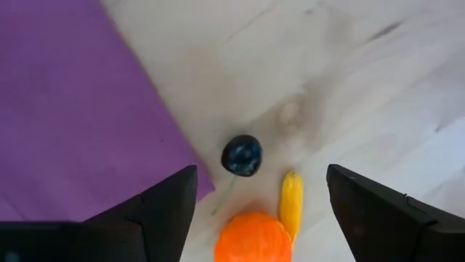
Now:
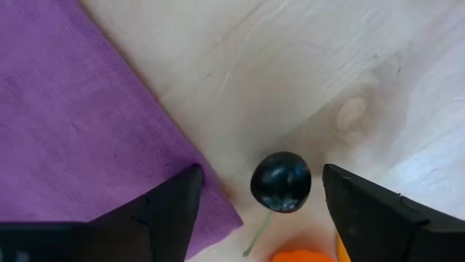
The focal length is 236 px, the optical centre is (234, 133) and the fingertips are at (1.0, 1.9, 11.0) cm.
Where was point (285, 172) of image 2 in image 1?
[245, 149]
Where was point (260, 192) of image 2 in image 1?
[228, 163]
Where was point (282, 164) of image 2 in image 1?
[243, 144]
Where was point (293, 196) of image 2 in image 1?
[251, 165]
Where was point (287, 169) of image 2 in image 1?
[246, 147]
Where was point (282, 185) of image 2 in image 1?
[243, 158]
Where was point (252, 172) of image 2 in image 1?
[222, 148]
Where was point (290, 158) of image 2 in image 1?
[249, 139]
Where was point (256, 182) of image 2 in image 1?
[225, 156]
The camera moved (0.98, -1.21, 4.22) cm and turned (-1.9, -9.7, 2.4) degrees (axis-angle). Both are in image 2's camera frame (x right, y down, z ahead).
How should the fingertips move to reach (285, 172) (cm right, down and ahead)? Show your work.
In image 1: (245, 149)
Lens distortion: small
Without the rotation = (245, 149) rotated by (1.9, 9.7, -2.4) degrees = (286, 140)
Parallax in y = 140 − 172 = -32 px
Pixels from centre = 140 − 133 = 7 px
Depth = (focal length × move down − pixels from centre × move ahead) / parallax = (236 × (-1.21) − 7 × 4.22) / (-32) = (-285.56 − 29.54) / (-32) = -315.1 / (-32) = 9.8 cm
Right of the camera = (x − centre x) × depth / focal length = (285 − 234) × 9.8 / 236 = 2.1 cm
Down from the camera = (y − centre y) × depth / focal length = (172 − 133) × 9.8 / 236 = 1.6 cm
From the fingertips = (right, down, depth) − fingertips = (2.1, 1.6, 9.8) − (1.0, 1.9, 11.0) = (1.1, -0.3, -1.2) cm
Is that point where the fingertips would close? yes
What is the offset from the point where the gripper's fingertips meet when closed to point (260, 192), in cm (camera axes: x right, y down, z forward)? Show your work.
In image 1: (228, 163)
Lens distortion: small
Without the rotation = (228, 163) rotated by (1.9, 9.7, -2.4) degrees = (269, 155)
Parallax in y = 155 − 192 = -37 px
Pixels from centre = 155 − 133 = 22 px
Depth = (focal length × move down − pixels from centre × move ahead) / parallax = (236 × (-1.21) − 22 × 4.22) / (-37) = (-285.56 − 92.84) / (-37) = -378.4 / (-37) = 10.2 cm
Right of the camera = (x − centre x) × depth / focal length = (260 − 234) × 10.2 / 236 = 1.1 cm
Down from the camera = (y − centre y) × depth / focal length = (192 − 133) × 10.2 / 236 = 2.5 cm
From the fingertips = (right, down, depth) − fingertips = (1.1, 2.5, 10.2) − (1.0, 1.9, 11.0) = (0.1, 0.6, -0.8) cm
Is that point where the fingertips would close? yes
